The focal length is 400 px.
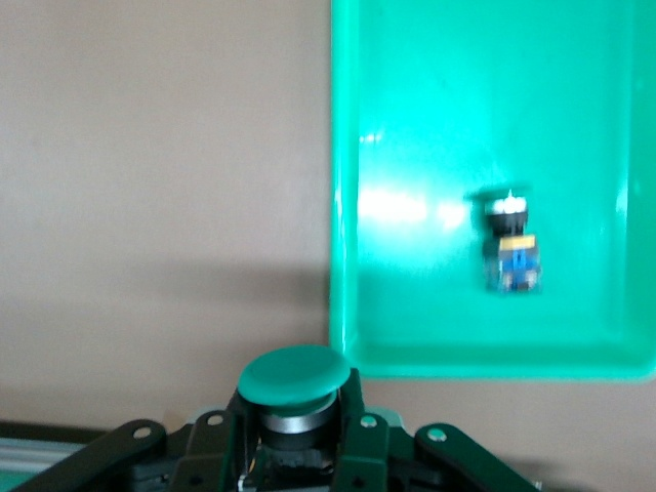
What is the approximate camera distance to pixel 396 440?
0.378 ft

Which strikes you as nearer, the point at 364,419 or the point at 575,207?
the point at 364,419

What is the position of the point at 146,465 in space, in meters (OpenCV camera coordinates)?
(-0.048, 0.057, 0.103)

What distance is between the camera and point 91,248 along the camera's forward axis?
0.321 meters

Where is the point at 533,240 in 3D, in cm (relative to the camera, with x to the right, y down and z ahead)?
(14.1, -0.5, 27.5)

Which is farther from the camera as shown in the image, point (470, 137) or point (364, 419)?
point (470, 137)

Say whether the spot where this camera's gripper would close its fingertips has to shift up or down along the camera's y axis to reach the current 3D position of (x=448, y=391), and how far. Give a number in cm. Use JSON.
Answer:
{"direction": "down", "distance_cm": 5.5}

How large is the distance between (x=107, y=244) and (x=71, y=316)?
0.218 ft

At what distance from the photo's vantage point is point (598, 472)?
1.032ft

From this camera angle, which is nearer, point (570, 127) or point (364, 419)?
point (364, 419)

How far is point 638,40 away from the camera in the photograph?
304mm

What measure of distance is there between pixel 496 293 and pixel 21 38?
1.417 ft

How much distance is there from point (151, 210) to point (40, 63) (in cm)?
14.9

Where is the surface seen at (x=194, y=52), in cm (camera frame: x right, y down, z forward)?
(-10.9, -15.5, 31.4)

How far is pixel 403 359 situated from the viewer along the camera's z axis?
0.302m

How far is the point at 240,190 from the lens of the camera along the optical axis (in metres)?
0.316

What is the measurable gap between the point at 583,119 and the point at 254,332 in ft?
1.017

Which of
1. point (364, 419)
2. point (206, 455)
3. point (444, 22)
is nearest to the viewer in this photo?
point (206, 455)

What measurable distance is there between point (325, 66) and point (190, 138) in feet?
0.400

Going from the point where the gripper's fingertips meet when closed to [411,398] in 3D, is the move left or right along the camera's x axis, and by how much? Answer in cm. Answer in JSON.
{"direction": "right", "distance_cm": 7.6}

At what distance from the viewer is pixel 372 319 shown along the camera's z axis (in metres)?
0.315

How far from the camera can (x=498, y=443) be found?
316 mm

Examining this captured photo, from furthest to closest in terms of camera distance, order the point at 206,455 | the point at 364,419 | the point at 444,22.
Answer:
the point at 444,22, the point at 364,419, the point at 206,455

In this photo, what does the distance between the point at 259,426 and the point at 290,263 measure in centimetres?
19.3

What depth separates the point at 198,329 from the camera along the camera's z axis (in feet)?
1.050

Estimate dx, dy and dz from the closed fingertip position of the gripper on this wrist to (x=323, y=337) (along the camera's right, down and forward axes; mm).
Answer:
(5, 12, 154)

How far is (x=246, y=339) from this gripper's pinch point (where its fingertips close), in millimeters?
166
